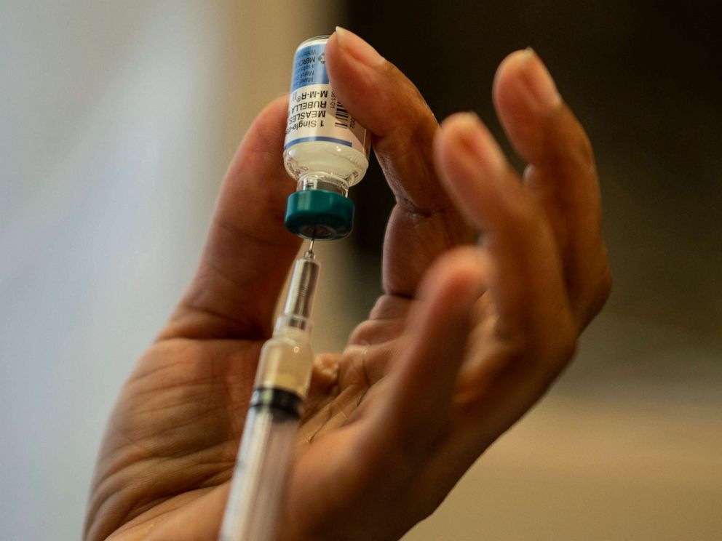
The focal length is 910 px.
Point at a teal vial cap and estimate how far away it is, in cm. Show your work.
Pixel: (319, 214)
Opposite edges: (286, 211), (353, 217)
Size in pixels = sqrt((353 - 286)^2 + (217 - 211)^2) = 67 px
Actual size: about 1.3 cm
Depth = focal length * actual size / size in pixels = 910 * 1.3 / 67 = 17.7 cm
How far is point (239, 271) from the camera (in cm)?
20.7
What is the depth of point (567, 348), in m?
0.15
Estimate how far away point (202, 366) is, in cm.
20.3
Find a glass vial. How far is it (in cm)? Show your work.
Pixel: (321, 149)
Opposite edges: (314, 38), (327, 238)
Size in pixels = sqrt((327 - 314)^2 + (238 - 38)^2) = 200 px
Actual size: about 3.9 cm
Depth = focal length * actual size / size in pixels = 910 * 3.9 / 200 = 17.7 cm
